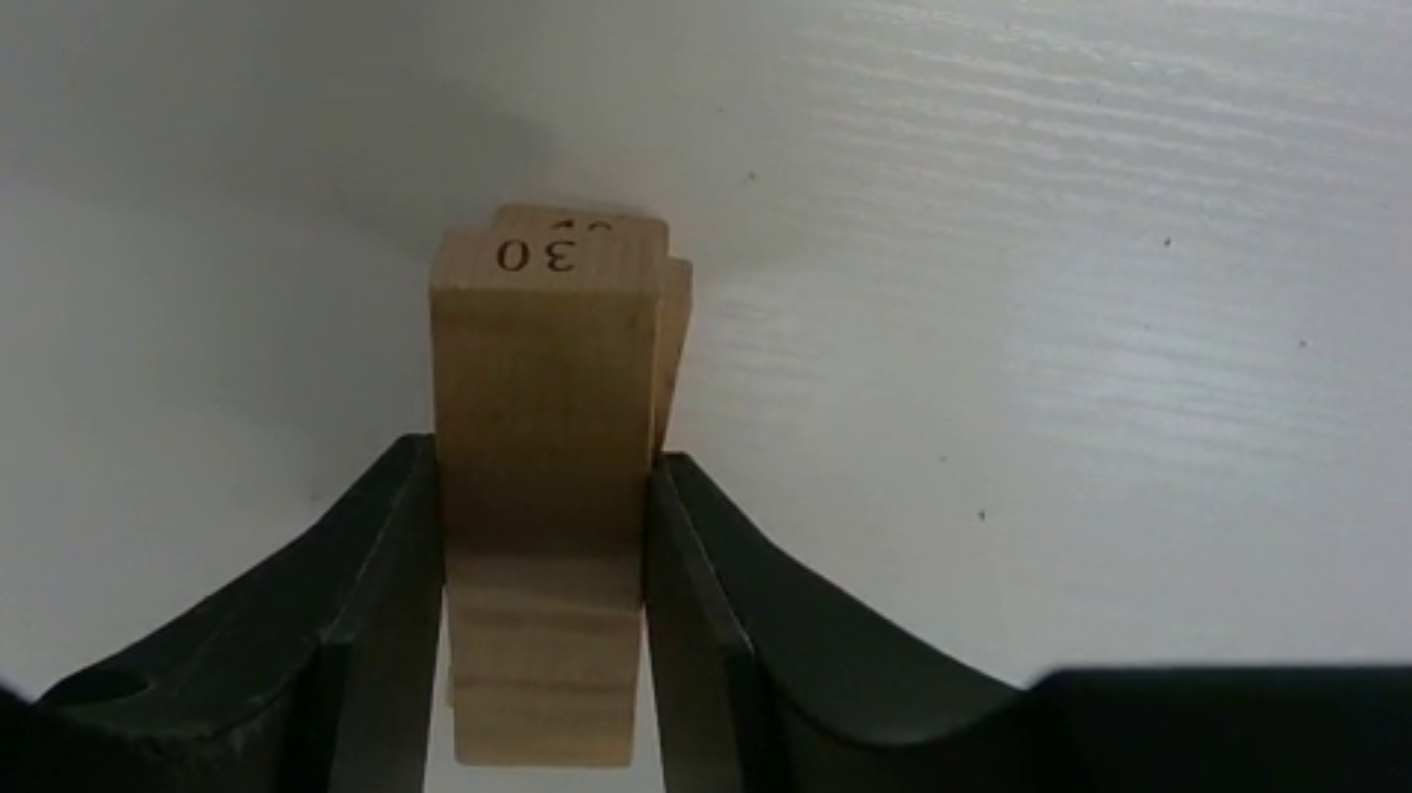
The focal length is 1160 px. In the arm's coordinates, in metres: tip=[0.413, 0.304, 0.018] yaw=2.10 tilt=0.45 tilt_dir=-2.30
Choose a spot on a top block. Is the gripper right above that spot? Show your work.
Top block: pixel (543, 393)
Where the gripper would land: (536, 471)
Error right in the image: about 0.004 m
Error up in the image: about 0.020 m
Image right, in the arm's axes = (cos(yaw), sin(yaw)) = (cos(2.10), sin(2.10)) = (-0.505, 0.863)
Image up, in the arm's axes = (-sin(yaw), cos(yaw)) = (-0.863, -0.505)
Move = error right * image right + error up * image up = 0.004 * (-0.505, 0.863) + 0.020 * (-0.863, -0.505) = (-0.019, -0.007) m
New position = tip + move = (0.413, 0.304) + (-0.019, -0.007) = (0.394, 0.297) m
Distance to move = sqrt((-0.019)^2 + (-0.007)^2) = 0.02025 m
Lined up (within 0.02 m)? 0.02025 >= 0.02, so no
